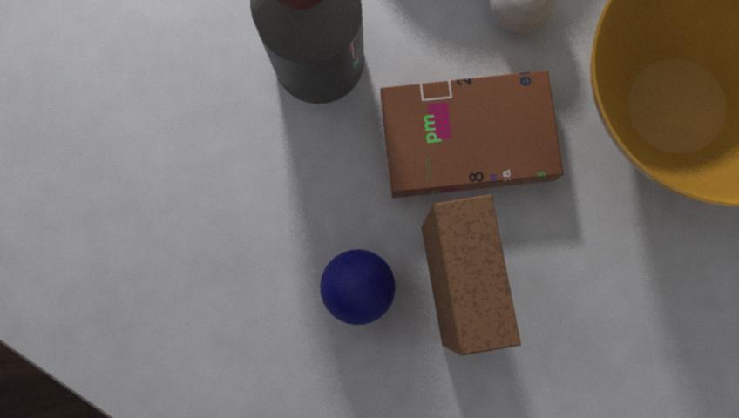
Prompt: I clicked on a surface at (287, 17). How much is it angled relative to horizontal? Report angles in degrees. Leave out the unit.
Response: 58

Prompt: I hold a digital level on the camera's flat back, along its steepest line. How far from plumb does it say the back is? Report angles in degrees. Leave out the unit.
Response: 82

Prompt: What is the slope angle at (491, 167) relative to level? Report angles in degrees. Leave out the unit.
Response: 0

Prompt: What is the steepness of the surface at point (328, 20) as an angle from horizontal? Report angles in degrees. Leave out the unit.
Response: 59

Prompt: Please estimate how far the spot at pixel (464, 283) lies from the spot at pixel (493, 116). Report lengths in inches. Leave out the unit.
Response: 5

